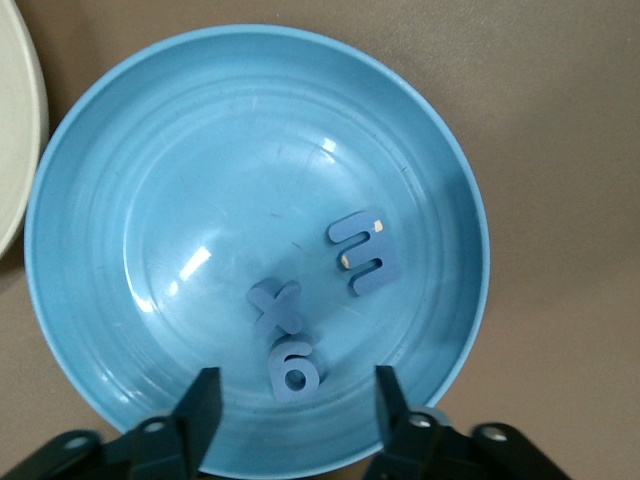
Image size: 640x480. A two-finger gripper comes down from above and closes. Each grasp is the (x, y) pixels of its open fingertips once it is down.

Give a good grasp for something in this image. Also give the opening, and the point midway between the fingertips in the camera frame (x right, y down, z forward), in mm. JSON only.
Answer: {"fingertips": [[234, 336], [331, 310]], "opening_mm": 51, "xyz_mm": [-20, 40, 190]}

